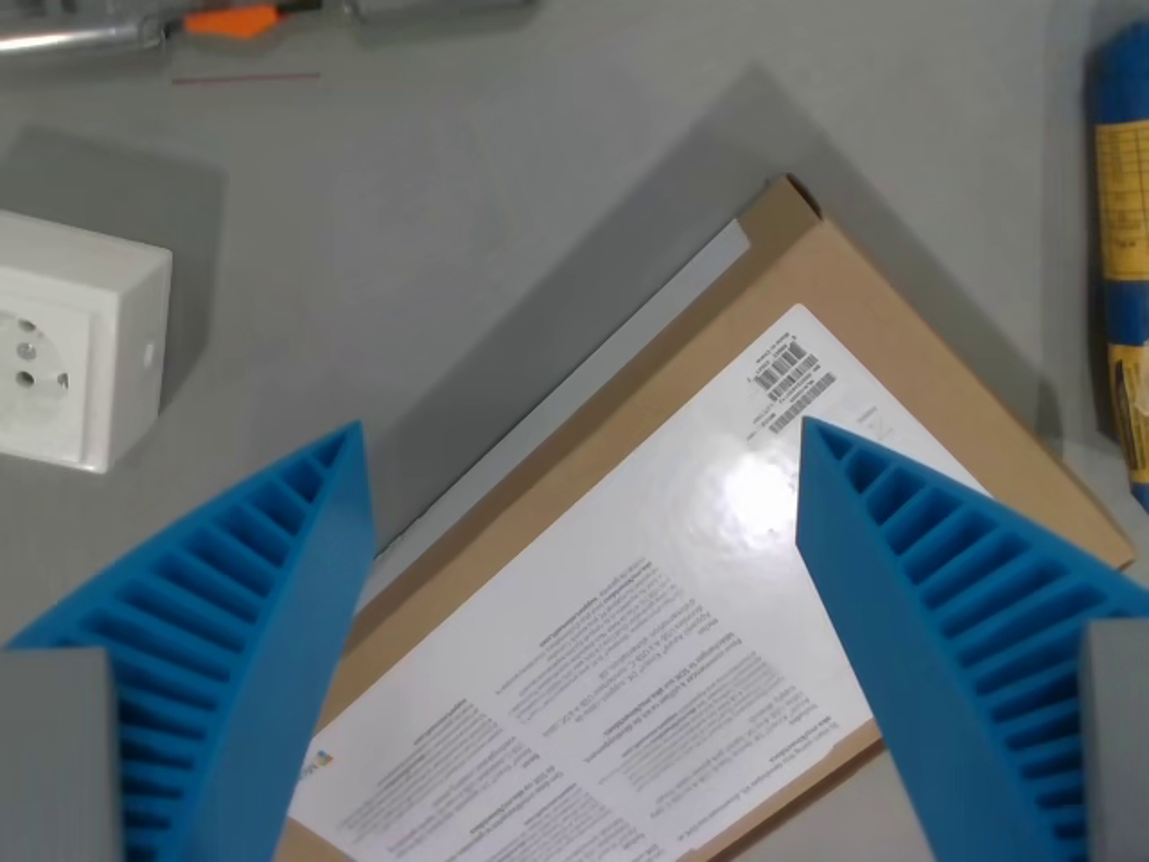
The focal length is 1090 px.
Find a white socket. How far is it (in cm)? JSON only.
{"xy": [76, 342], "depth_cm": 31.3}
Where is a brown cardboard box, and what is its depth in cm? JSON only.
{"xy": [611, 629], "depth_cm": 34.6}
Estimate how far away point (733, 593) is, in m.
0.340
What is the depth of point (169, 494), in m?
0.392
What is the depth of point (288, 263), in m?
0.356
